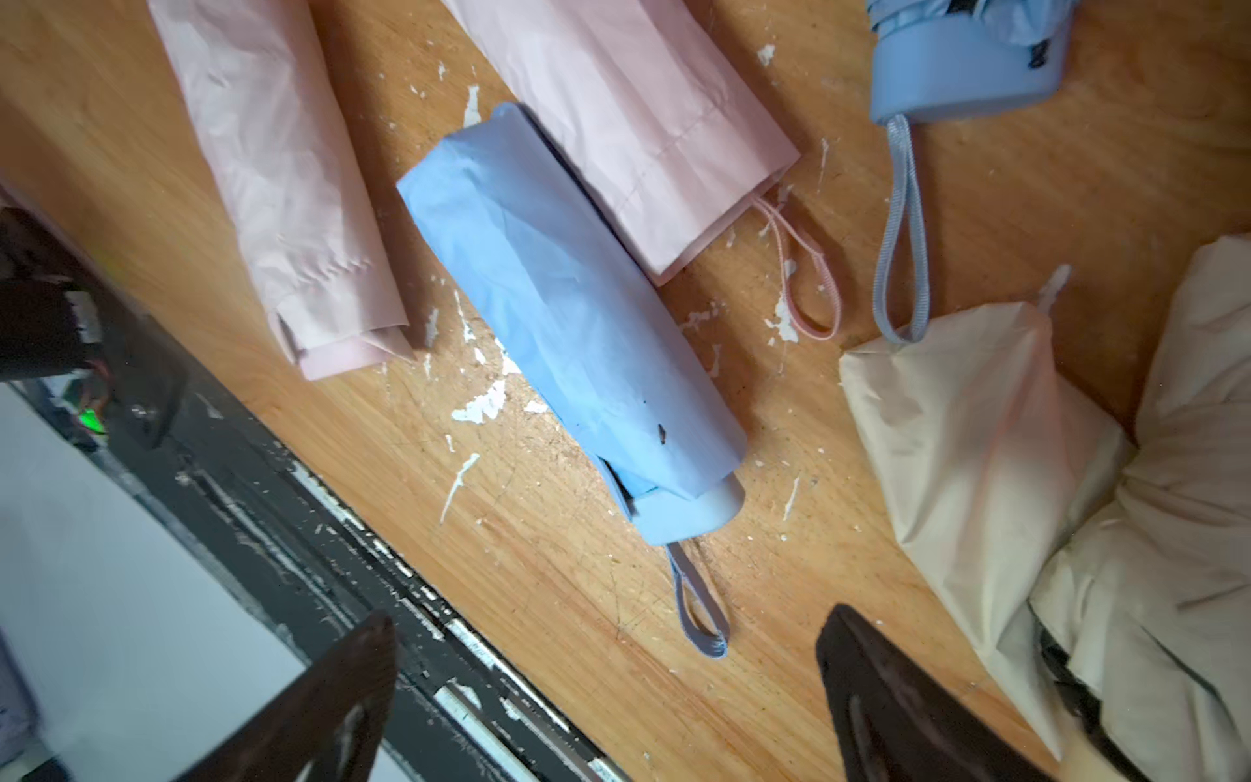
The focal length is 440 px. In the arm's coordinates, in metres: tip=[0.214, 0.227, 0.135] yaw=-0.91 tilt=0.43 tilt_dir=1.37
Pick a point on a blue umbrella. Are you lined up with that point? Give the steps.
Blue umbrella: at (683, 504)
Going straight down, the gripper lands at: (670, 499)
Gap right in the picture ≈ 0.005 m
Gap up in the picture ≈ -0.002 m
Picture right, in the arm's axes = (cos(yaw), sin(yaw)) = (cos(-0.91), sin(-0.91)) = (0.614, -0.790)
Picture up, in the arm's axes = (-sin(yaw), cos(yaw)) = (0.790, 0.614)
Move = gap right × picture right + gap up × picture up = 0.005 × (0.614, -0.790) + (-0.002) × (0.790, 0.614) = (0.001, -0.005) m
Goal = tip + move = (0.214, 0.227) + (0.001, -0.005) = (0.215, 0.222) m
Distance to move = √(0.001² + (-0.005)²) = 0.005 m
Lined up (within 0.02 m)? 0.005 < 0.02, so yes
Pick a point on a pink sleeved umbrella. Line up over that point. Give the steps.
Pink sleeved umbrella: at (629, 115)
Going straight down, the gripper lands at: (670, 499)
Gap right in the picture ≈ -0.018 m
Gap up in the picture ≈ 0.128 m
Picture right, in the arm's axes = (cos(yaw), sin(yaw)) = (cos(-0.91), sin(-0.91)) = (0.614, -0.790)
Picture up, in the arm's axes = (-sin(yaw), cos(yaw)) = (0.790, 0.614)
Move = gap right × picture right + gap up × picture up = -0.018 × (0.614, -0.790) + 0.128 × (0.790, 0.614) = (0.090, 0.093) m
Goal = tip + move = (0.214, 0.227) + (0.090, 0.093) = (0.304, 0.320) m
Distance to move = √(0.090² + 0.093²) = 0.129 m
Lined up already (within 0.02 m)? 0.129 ≥ 0.02, so no
